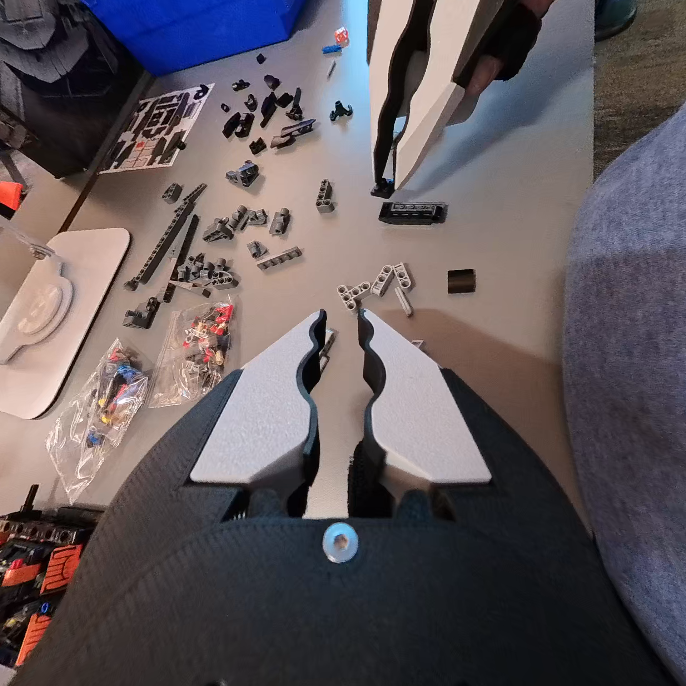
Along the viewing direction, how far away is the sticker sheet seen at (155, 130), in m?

0.410 m, roughly.

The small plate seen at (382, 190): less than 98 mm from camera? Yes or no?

no

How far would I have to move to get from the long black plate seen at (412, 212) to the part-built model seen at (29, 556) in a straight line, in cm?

34.3 cm

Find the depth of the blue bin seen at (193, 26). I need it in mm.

386 mm or so.

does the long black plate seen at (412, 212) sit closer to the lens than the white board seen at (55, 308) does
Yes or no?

yes

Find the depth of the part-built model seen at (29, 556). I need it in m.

0.180 m, roughly.

